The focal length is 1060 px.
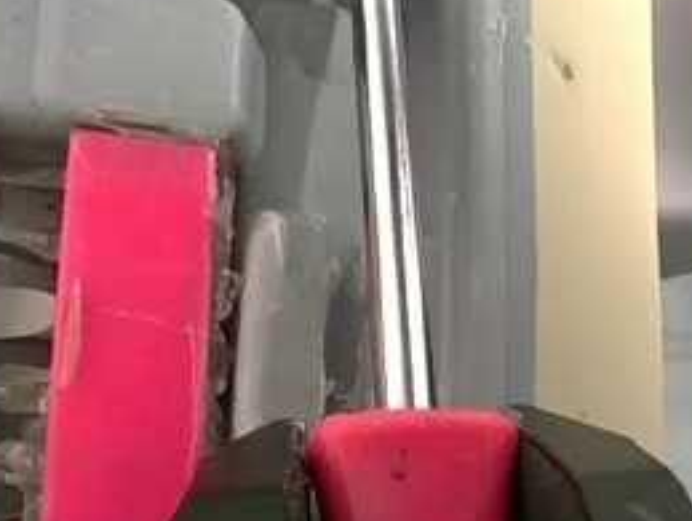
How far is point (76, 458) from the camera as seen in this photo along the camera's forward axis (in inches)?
4.07

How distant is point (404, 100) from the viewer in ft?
0.396

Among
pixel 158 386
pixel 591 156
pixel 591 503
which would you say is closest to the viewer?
pixel 591 503

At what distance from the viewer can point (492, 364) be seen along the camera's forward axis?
0.116 m

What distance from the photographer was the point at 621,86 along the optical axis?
15.5 cm

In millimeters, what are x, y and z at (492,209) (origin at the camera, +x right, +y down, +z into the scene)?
(17, -6, 122)

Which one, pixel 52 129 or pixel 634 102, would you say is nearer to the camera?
pixel 52 129

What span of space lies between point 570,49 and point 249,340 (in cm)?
6.8

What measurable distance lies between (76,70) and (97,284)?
0.025 meters

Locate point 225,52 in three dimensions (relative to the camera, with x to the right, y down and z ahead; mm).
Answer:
(-14, -23, 122)

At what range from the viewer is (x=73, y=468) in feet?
0.338

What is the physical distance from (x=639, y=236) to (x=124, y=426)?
81 mm

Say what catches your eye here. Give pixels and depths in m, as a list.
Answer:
- red bit holder (134,345): 0.108 m
- screwdriver (378,100): 0.119 m

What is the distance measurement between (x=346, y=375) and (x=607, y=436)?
39 millimetres

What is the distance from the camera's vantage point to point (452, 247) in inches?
4.81

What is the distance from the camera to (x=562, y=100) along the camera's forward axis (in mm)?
150

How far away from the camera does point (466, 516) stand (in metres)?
0.085

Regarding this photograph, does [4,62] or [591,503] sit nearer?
[591,503]
